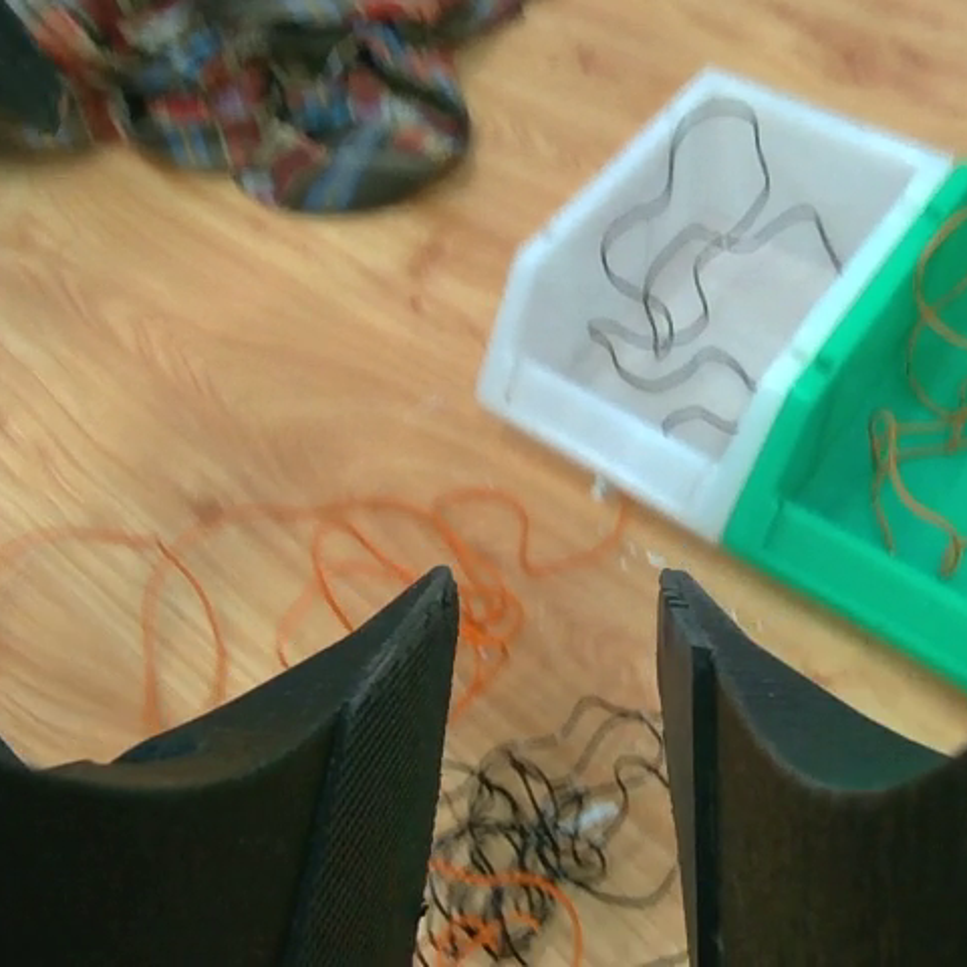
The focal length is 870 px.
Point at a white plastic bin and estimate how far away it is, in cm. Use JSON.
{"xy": [641, 381], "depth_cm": 39.5}
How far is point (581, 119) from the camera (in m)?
0.501
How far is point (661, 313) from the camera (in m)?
0.414
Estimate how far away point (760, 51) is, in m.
0.522
